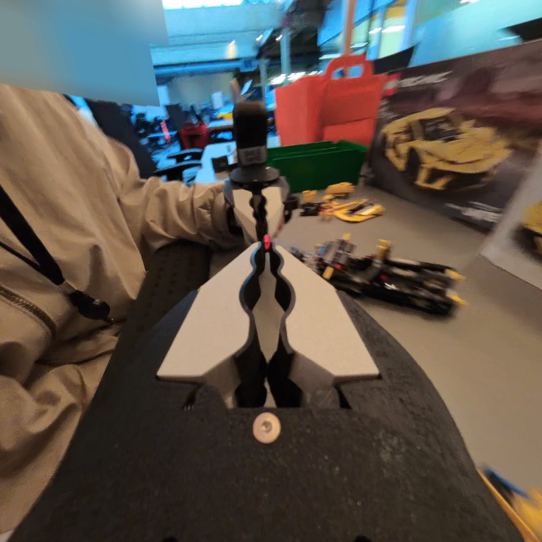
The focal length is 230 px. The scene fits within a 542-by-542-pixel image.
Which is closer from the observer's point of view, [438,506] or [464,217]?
[438,506]

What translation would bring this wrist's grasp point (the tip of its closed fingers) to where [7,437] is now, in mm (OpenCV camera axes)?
(-243, 168, 58)

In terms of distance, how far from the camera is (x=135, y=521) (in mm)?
38

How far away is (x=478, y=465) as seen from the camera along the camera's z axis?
16.5 centimetres

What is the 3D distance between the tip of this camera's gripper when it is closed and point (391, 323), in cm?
20.5

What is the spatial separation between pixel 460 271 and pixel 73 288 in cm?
52.0

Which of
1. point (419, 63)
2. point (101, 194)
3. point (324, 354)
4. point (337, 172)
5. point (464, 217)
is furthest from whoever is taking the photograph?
point (419, 63)

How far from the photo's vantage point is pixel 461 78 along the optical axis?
1.345 feet

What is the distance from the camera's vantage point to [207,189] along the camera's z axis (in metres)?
0.431

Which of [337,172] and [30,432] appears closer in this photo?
[30,432]

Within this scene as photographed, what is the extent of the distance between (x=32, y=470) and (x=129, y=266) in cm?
25.1

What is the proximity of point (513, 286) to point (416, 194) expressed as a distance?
31.3 centimetres

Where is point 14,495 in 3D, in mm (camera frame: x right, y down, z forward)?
(-226, 198, 200)

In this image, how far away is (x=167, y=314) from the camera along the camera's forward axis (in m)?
0.084

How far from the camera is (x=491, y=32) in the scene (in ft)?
10.612

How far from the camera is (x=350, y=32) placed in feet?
13.289

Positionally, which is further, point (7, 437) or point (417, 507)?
point (7, 437)

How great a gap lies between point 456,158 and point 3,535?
76.5 centimetres

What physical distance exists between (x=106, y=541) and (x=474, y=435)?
0.821ft

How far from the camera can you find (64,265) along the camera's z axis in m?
0.267

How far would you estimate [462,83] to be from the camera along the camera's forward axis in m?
0.409

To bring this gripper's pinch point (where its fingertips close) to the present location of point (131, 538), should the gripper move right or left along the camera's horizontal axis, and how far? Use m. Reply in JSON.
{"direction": "left", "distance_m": 0.022}

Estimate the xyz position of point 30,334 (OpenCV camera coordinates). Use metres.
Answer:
(-0.241, 0.064, 0.228)

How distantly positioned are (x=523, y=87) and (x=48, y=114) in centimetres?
67.3

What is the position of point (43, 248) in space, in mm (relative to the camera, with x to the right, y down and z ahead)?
(-241, -24, 240)

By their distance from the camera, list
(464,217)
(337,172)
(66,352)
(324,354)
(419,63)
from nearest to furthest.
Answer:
1. (324,354)
2. (66,352)
3. (464,217)
4. (337,172)
5. (419,63)

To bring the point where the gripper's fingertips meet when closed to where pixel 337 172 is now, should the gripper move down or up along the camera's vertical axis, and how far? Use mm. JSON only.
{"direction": "up", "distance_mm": 276}
